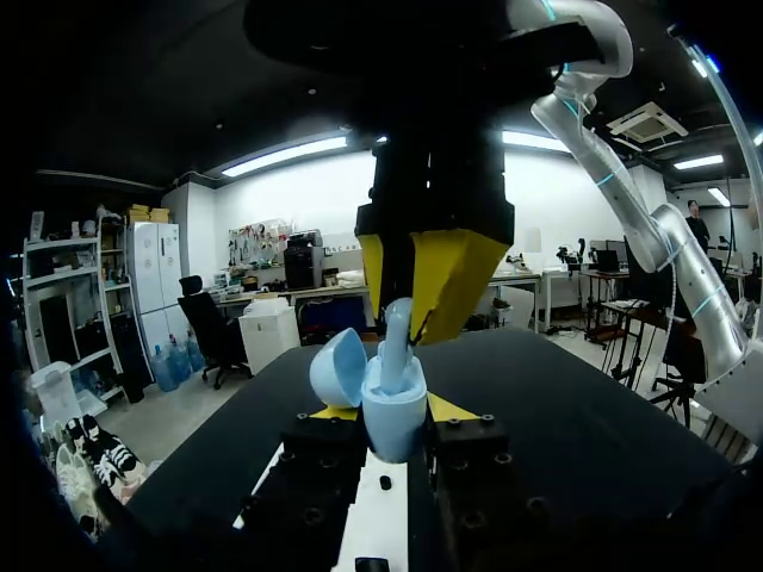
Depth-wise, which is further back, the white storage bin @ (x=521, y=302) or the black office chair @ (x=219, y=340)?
the white storage bin

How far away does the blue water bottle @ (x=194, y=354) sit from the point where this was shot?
~216.4 cm

